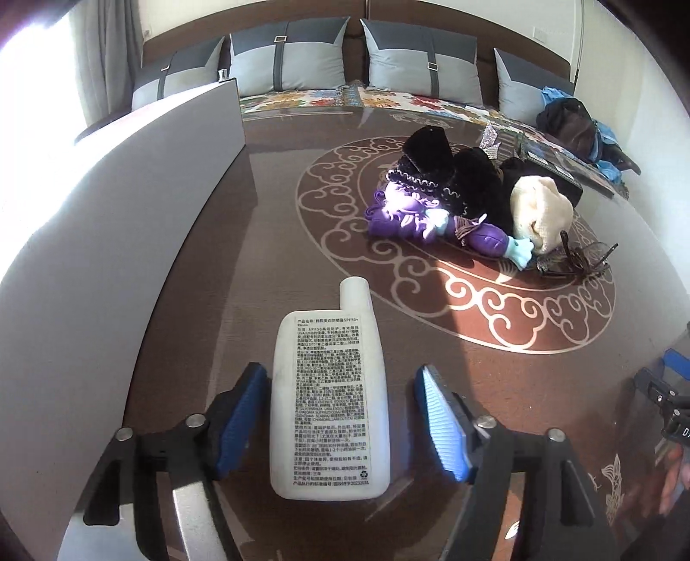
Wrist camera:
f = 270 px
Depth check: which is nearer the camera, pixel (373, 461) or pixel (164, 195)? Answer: Pixel (373, 461)
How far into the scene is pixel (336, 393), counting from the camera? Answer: 10.0 centimetres
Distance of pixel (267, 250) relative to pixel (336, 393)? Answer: 11.2 centimetres
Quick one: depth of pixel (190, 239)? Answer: 18.4 centimetres
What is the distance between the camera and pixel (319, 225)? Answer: 18.8 centimetres
